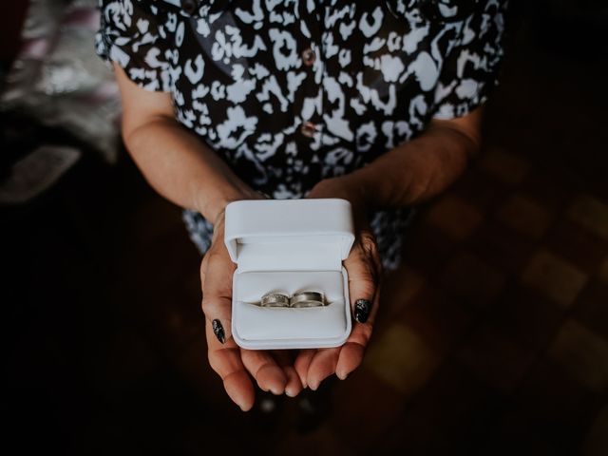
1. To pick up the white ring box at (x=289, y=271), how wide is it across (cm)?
6.4 cm.
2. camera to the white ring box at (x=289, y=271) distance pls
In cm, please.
41.1 cm.
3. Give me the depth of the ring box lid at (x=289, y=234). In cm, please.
38.6 cm.
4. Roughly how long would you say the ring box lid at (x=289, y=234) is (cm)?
7.4 cm.
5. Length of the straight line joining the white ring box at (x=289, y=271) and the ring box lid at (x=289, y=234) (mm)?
34 mm.
